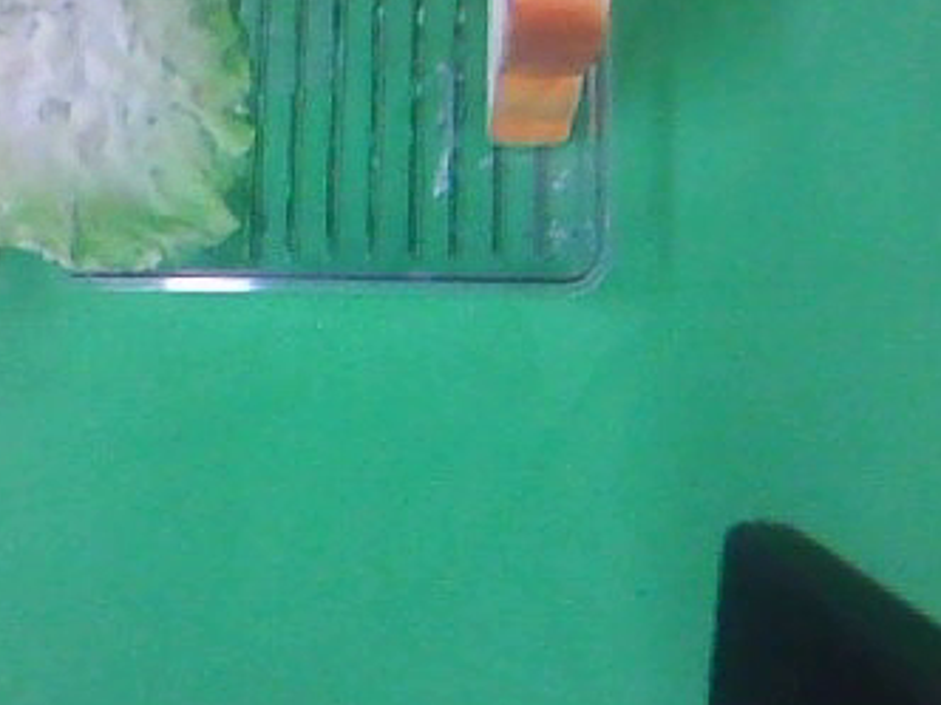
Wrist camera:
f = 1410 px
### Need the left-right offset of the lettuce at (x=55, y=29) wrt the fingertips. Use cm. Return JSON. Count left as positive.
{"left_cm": 4.7}

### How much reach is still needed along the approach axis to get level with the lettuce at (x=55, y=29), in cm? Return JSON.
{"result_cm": 23.6}

